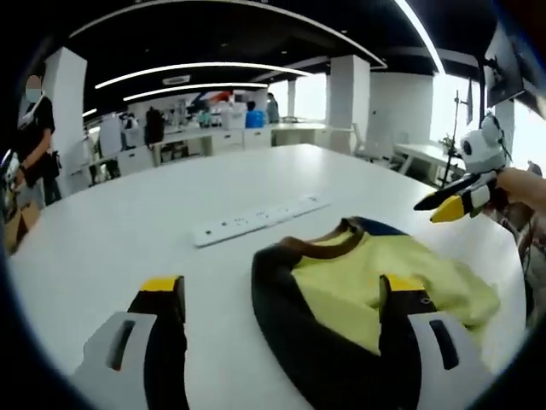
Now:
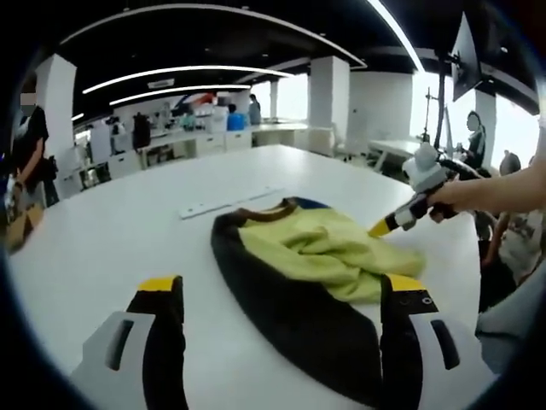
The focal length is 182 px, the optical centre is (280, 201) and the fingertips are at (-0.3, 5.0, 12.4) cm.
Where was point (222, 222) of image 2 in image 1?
[265, 263]
